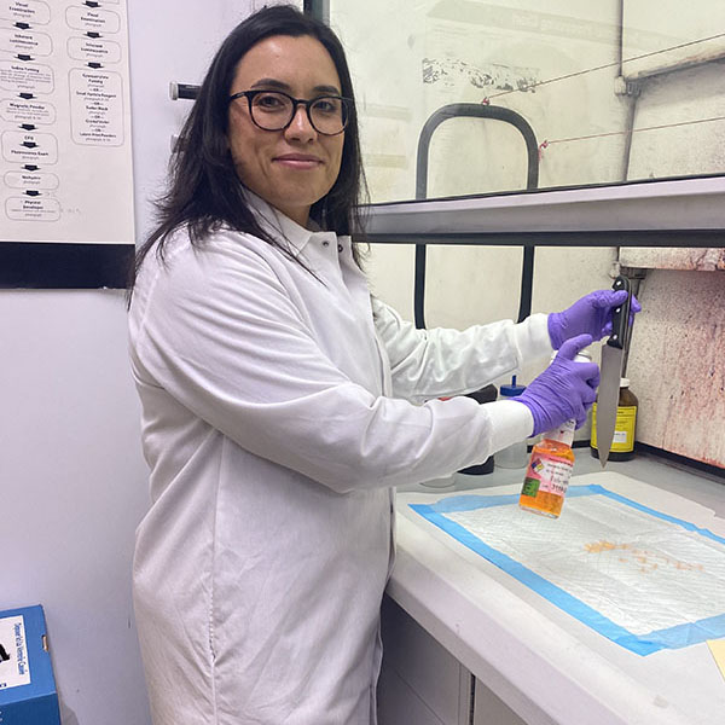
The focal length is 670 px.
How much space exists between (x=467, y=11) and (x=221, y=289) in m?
0.93

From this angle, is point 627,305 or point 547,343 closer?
point 627,305

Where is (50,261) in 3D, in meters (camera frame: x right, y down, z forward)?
(-0.67, -0.22, 1.45)

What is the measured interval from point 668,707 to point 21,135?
1482 mm

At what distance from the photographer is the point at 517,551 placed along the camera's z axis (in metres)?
1.04

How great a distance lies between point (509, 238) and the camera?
1091 millimetres

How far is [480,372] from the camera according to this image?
1.27m

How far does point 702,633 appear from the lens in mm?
821

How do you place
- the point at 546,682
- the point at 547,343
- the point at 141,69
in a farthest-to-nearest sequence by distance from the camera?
1. the point at 141,69
2. the point at 547,343
3. the point at 546,682

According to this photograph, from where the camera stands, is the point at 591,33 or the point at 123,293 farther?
the point at 123,293

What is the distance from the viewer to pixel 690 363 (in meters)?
1.42

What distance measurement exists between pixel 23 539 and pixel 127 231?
726mm

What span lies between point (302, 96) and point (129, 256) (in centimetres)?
72

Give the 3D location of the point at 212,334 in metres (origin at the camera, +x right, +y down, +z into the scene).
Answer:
(-0.18, -0.03, 0.82)

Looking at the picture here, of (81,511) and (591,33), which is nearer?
(591,33)

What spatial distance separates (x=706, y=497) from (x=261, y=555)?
2.95 feet

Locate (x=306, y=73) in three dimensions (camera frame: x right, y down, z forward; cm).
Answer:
(-8, -42, 97)

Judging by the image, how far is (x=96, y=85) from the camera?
4.72ft

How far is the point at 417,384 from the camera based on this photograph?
4.22ft

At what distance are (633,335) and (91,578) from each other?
1383 mm

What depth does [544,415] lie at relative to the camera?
3.16ft

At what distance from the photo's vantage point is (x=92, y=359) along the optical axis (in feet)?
5.00

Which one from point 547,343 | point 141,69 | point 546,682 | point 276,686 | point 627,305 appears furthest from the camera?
point 141,69
